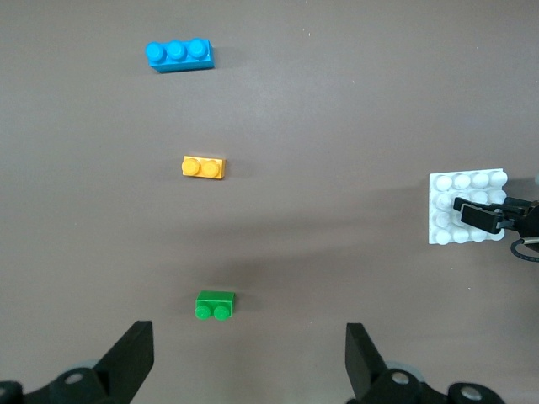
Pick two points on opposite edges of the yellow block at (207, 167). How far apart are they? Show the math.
Real size ≈ 6.7 cm
Edge pixels: (182, 165), (224, 169)
Size in pixels = √((224 - 182)² + (169 - 165)²) = 42 px
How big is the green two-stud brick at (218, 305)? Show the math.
Real size ≈ 6.4 cm
Edge pixels: (195, 304), (233, 306)
Size in pixels = √((233 - 195)² + (306 - 304)²) = 38 px
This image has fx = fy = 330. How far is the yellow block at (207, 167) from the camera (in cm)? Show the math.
Distance from the camera = focal length · real size / size in pixels = 330 · 6.7 / 42 = 52.6 cm
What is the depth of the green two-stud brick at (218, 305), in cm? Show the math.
Distance from the camera = focal length · real size / size in pixels = 330 · 6.4 / 38 = 55.6 cm
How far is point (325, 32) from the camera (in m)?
0.518
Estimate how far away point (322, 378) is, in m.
0.638
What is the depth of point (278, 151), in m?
0.554
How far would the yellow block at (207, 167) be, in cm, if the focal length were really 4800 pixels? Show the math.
Distance from the camera = focal length · real size / size in pixels = 4800 · 6.7 / 42 = 765.7 cm
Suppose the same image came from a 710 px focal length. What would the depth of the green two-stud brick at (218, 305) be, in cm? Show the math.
Distance from the camera = focal length · real size / size in pixels = 710 · 6.4 / 38 = 119.6 cm
